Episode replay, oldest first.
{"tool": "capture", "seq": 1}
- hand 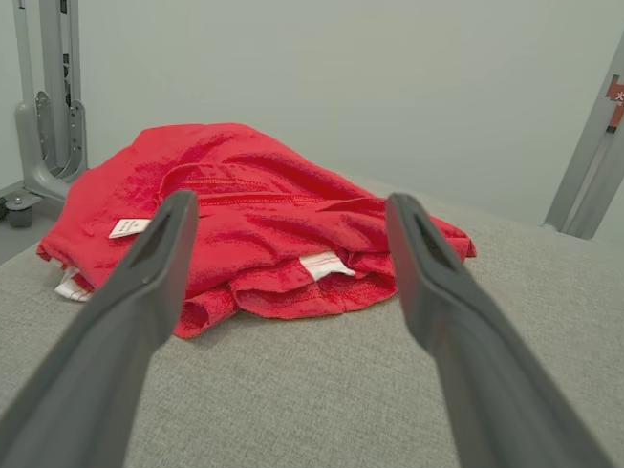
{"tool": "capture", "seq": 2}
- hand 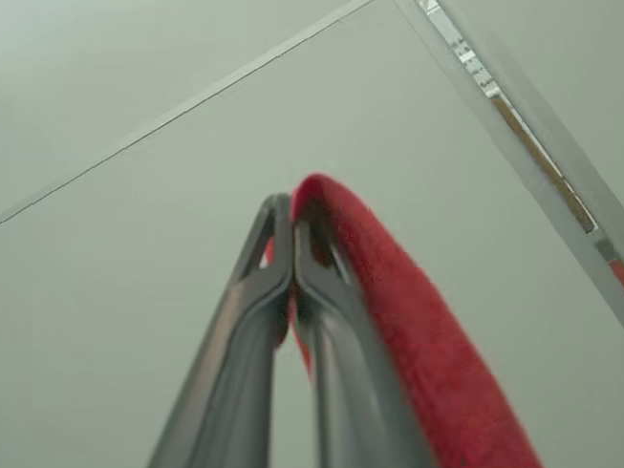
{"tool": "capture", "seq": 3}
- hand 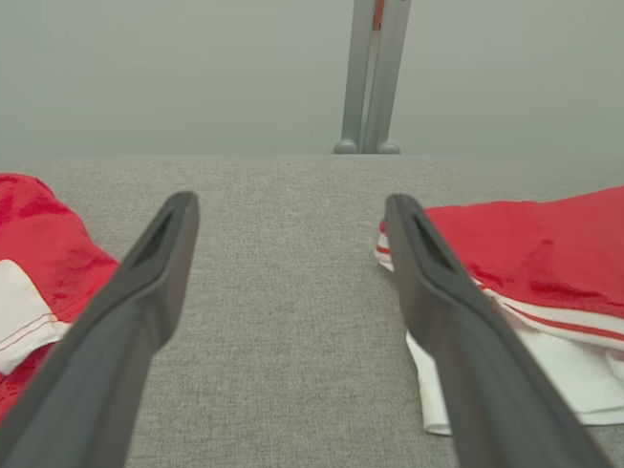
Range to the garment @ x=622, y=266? 30.4 centimetres
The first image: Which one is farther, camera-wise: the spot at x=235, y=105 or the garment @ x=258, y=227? the spot at x=235, y=105
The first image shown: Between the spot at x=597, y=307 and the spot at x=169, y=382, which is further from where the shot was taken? the spot at x=597, y=307
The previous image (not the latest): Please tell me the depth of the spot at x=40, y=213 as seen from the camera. 76.6 centimetres
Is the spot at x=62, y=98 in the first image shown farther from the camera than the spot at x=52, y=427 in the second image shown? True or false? true
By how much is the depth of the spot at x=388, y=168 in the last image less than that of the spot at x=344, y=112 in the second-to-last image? 27.3 centimetres
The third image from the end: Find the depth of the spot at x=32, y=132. 89.0 centimetres
